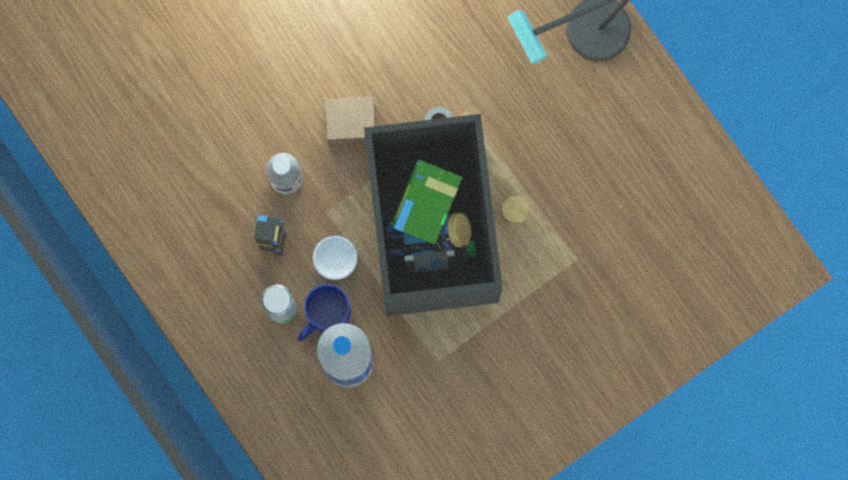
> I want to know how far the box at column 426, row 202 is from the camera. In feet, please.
13.2
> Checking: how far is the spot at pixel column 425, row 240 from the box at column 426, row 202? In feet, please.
0.2
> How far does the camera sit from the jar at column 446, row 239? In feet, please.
13.4
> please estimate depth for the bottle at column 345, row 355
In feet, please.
12.9
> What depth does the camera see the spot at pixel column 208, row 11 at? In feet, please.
14.1
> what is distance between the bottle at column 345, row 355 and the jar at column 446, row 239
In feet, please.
1.0
